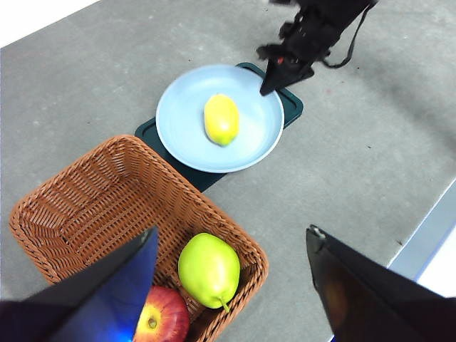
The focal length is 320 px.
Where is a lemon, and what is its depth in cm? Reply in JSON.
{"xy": [221, 108], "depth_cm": 50.6}
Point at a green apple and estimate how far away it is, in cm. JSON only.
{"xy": [209, 265], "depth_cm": 36.0}
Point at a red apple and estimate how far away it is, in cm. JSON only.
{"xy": [164, 320], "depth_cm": 34.0}
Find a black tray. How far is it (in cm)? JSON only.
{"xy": [201, 179], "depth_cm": 50.4}
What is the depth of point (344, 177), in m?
0.51
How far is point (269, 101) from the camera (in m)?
0.56
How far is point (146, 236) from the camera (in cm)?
11.9
